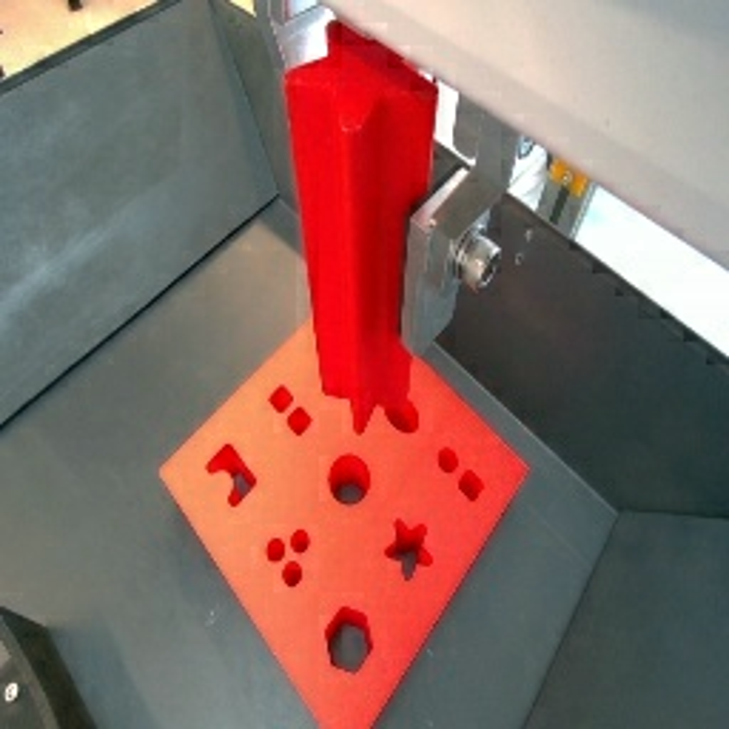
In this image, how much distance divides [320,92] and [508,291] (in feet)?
1.097

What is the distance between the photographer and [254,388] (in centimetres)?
42.0

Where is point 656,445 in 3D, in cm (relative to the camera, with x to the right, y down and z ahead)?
(25.1, 5.1, 36.9)

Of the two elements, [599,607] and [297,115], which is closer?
[297,115]

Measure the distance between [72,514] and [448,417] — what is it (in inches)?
14.20

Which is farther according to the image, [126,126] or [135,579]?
[126,126]

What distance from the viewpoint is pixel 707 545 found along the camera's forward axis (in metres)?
0.354

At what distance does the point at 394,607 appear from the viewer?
13.42 inches

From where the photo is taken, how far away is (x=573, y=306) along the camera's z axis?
358 mm

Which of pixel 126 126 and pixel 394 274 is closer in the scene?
pixel 394 274

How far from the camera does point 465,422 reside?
412mm

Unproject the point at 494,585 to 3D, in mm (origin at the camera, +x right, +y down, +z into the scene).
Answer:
(124, 150, 399)

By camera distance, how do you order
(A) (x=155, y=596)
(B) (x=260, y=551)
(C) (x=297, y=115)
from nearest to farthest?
1. (C) (x=297, y=115)
2. (B) (x=260, y=551)
3. (A) (x=155, y=596)

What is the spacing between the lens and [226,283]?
21.30 inches

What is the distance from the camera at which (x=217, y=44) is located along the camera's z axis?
0.533 meters

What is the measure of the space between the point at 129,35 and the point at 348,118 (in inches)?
20.27

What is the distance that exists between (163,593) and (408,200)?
37.8 cm

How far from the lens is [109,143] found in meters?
0.489

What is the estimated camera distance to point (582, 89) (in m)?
0.064

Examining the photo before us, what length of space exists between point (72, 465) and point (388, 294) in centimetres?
43.2

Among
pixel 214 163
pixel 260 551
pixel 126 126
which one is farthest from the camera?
pixel 214 163

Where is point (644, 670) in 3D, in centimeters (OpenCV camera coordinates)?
(21.2, 16.9, 32.3)

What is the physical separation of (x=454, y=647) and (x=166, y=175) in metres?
0.490
